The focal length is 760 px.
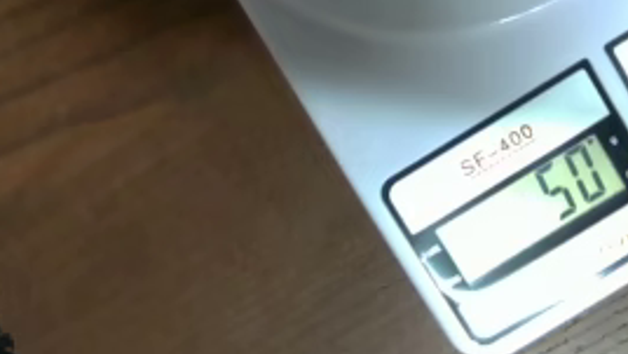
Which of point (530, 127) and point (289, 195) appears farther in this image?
point (289, 195)

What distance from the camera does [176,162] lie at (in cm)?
24.1

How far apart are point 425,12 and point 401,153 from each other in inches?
1.76

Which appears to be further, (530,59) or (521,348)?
(521,348)

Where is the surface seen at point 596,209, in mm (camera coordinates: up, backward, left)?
(-9, -208, -79)

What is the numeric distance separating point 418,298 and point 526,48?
83 mm

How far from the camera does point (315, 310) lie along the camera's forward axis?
0.785ft

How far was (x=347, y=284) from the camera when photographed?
0.237 metres

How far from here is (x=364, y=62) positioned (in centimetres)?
20.6

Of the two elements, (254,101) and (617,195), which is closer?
(617,195)

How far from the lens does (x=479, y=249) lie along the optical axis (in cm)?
21.2

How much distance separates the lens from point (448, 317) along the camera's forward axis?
216 millimetres

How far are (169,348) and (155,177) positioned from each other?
5.3cm

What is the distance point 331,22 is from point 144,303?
0.364ft

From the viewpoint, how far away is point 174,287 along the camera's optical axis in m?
0.245

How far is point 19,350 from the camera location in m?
0.253

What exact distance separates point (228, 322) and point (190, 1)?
3.93 inches

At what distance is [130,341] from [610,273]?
0.146 meters

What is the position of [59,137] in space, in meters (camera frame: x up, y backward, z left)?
(0.013, -0.246, 0.079)

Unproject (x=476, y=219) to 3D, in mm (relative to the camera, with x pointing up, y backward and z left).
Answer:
(-12, -211, -45)

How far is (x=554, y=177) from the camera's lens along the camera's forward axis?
20.7 centimetres
